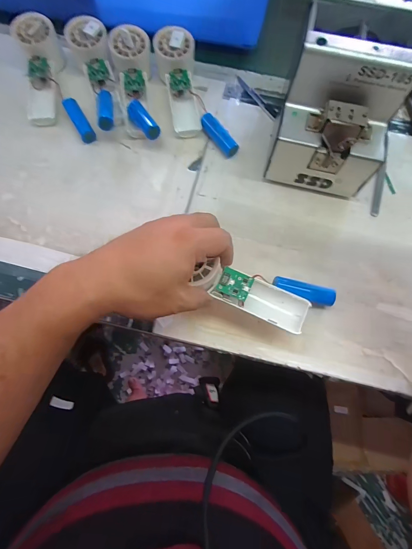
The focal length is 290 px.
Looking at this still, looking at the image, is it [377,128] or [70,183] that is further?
[70,183]

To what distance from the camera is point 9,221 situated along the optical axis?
1.242 ft

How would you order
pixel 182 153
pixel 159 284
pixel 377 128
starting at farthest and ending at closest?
pixel 182 153, pixel 377 128, pixel 159 284

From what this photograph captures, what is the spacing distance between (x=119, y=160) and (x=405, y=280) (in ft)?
1.349

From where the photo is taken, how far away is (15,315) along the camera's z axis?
220mm

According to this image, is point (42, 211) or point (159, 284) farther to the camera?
point (42, 211)

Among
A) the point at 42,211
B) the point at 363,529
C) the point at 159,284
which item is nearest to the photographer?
the point at 159,284

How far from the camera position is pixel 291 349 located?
0.333 metres

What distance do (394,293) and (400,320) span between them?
3.5 cm

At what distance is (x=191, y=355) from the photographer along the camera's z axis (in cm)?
101.9

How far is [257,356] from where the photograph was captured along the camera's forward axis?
0.333 meters

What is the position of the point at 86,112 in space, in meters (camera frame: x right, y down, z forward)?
(-0.172, -0.235, 0.419)

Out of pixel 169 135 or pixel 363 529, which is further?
pixel 363 529

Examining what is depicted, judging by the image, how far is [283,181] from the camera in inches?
15.51

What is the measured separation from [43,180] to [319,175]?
371 mm

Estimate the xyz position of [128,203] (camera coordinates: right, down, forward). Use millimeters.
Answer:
(-105, -96, 394)

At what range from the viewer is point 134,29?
1.338ft

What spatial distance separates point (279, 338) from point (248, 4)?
0.483 meters

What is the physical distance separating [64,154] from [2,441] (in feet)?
1.161

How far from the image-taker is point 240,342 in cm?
33.6

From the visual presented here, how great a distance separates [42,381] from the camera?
9.67 inches

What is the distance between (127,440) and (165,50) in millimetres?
545

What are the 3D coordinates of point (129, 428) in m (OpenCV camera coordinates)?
(-0.104, 0.209, 0.393)
